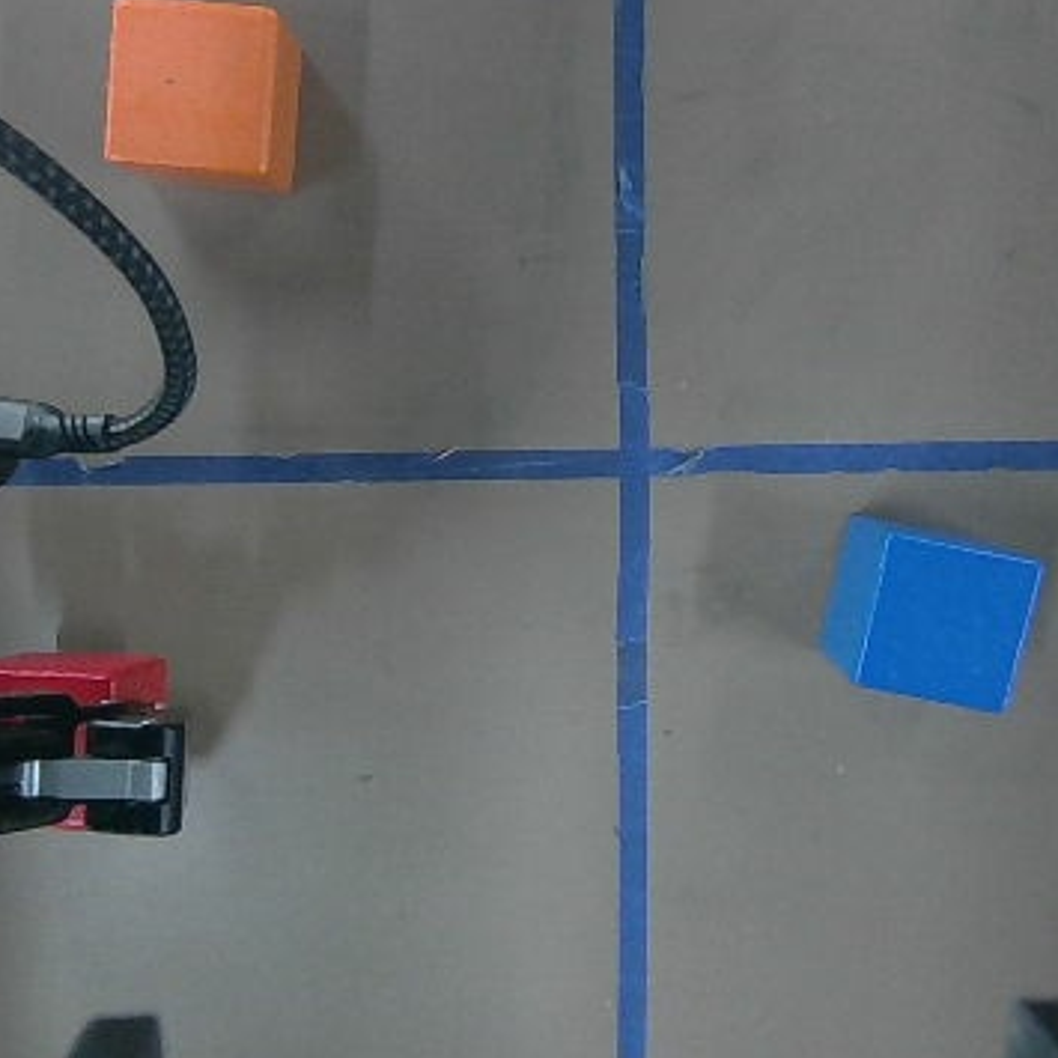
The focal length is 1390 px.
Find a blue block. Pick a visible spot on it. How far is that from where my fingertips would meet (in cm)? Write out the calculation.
Where the fingertips would meet: at (575, 1038), depth: about 16.0 cm
Blue block: at (928, 621), depth: about 42.3 cm
Forward = object depth - fingertip depth = 42.3 - 16.0 = 26.3 cm
Right of the fingertips: about 12.7 cm
Down from the fingertips: about -3.3 cm
Distance = sqrt(forward^2 + right^2 + down^2) = sqrt(26.3^2 + 12.7^2 + (-3.3)^2) = 29.4 cm
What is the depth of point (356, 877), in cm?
49.2
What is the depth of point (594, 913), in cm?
49.1
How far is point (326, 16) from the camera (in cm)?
45.5
